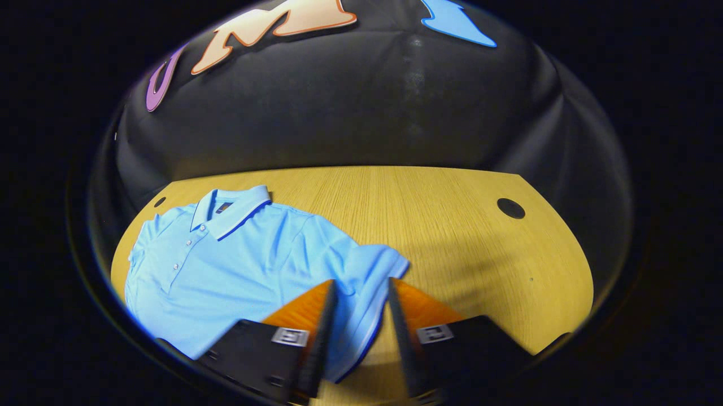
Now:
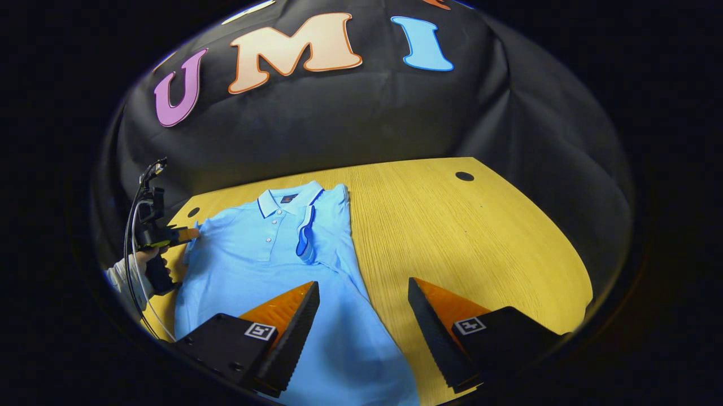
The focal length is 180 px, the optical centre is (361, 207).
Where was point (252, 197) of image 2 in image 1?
[203, 197]
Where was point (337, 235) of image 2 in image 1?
[230, 302]
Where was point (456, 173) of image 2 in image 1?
[498, 201]
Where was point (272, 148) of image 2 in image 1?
[230, 135]
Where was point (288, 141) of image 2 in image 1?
[247, 127]
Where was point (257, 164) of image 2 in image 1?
[217, 155]
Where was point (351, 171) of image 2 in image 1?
[326, 174]
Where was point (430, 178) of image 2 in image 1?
[451, 206]
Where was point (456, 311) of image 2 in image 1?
on the gripper
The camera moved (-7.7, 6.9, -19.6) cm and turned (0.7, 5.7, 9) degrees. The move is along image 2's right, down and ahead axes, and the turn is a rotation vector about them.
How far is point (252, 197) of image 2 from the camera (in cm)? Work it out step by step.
Match in image 1: (203, 197)
Lens distortion: too large to triangulate
Depth ≈ 44.9 cm
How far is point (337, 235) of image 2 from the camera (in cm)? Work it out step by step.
Match in image 1: (230, 302)
Lens distortion: too large to triangulate
Depth ≈ 29.5 cm
